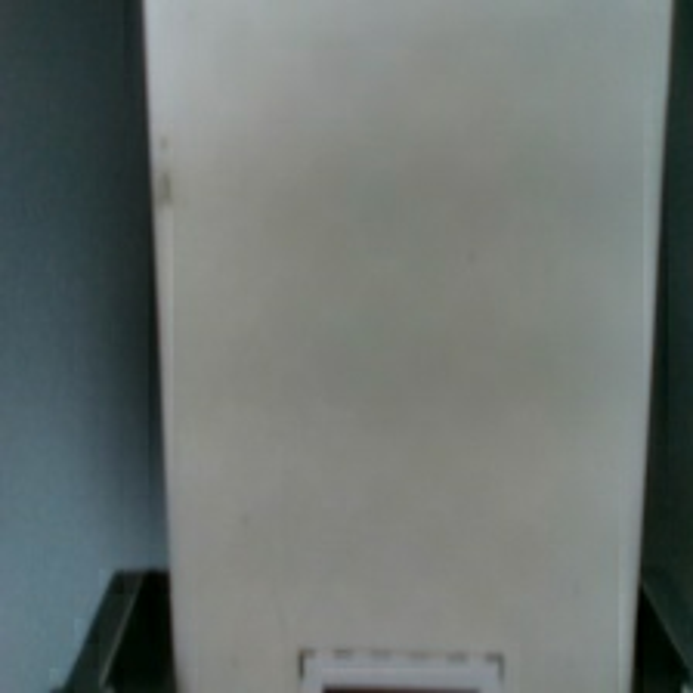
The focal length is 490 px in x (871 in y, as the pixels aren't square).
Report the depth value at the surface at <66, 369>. 9.1 centimeters
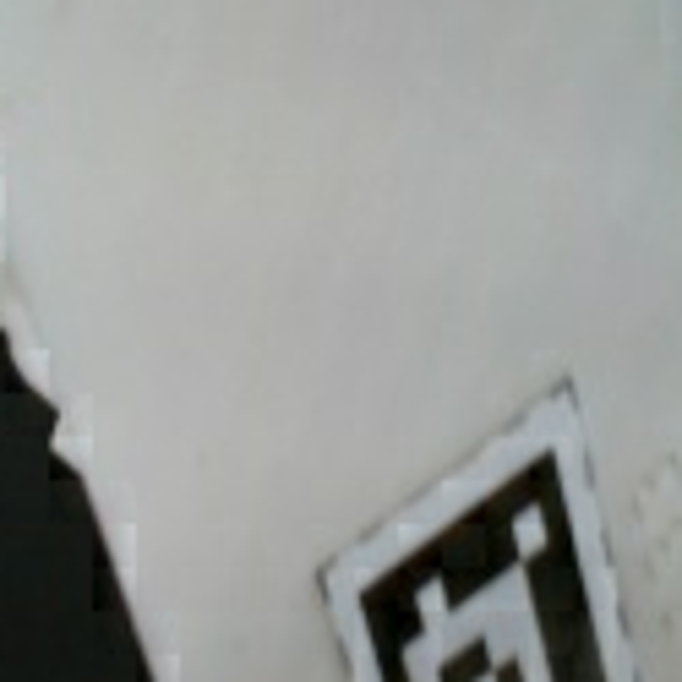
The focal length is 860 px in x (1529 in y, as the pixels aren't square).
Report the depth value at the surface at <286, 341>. 7.6 centimeters
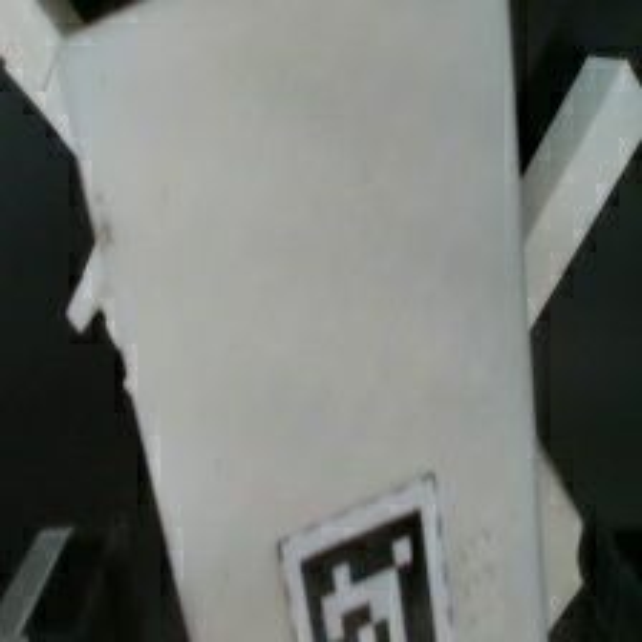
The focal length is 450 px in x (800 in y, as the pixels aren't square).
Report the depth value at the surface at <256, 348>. 6.6 centimeters
